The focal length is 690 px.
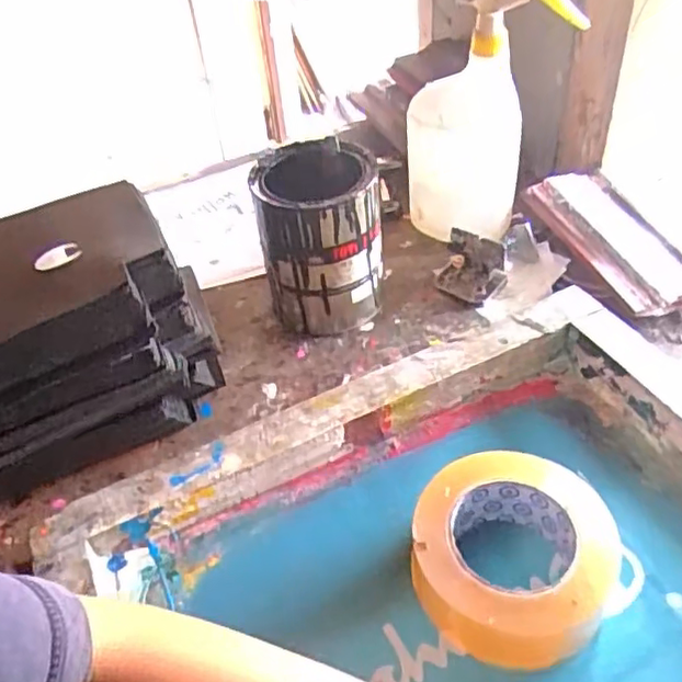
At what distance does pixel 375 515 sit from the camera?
0.498 metres

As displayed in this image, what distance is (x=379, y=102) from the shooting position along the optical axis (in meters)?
0.901

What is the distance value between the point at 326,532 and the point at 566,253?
35.1 cm

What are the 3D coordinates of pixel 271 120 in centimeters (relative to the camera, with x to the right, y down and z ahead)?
(-18.1, -57.4, 179.0)

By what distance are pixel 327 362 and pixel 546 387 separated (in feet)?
0.618

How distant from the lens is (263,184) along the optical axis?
0.577 metres

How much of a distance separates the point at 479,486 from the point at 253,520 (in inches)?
6.58

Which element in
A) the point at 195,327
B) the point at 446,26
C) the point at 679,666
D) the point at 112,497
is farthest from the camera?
the point at 446,26

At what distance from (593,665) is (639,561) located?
0.079 metres

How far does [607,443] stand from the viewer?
0.525 meters

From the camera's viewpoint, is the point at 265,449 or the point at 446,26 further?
the point at 446,26

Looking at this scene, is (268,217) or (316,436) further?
(268,217)

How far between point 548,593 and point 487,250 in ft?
1.123

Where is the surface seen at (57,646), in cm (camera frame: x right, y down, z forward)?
(-12.3, 13.3, 30.3)

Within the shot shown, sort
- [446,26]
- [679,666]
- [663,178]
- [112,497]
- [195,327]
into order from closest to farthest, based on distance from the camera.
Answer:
[679,666], [112,497], [195,327], [446,26], [663,178]

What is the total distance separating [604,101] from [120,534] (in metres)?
0.571

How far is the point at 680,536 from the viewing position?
0.478 meters

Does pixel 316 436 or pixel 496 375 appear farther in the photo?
pixel 496 375

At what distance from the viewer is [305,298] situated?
0.629 meters

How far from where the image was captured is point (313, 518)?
50.6cm

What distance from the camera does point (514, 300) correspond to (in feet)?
2.140

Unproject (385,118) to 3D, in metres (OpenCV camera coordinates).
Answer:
(0.055, -0.275, 0.857)

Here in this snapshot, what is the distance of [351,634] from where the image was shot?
44.4 centimetres
